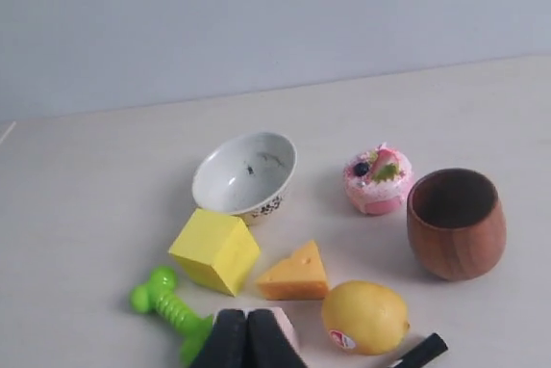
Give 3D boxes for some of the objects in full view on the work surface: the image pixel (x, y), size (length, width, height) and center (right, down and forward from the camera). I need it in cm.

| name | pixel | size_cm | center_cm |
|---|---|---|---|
| yellow lemon | [361, 317] | [6.3, 5.0, 5.8] | [7.5, 11.7, 39.0] |
| brown wooden cup | [456, 223] | [7.3, 6.8, 8.1] | [15.1, 4.1, 41.1] |
| yellow cube | [217, 251] | [6.5, 6.1, 6.0] | [-6.1, 7.6, 49.3] |

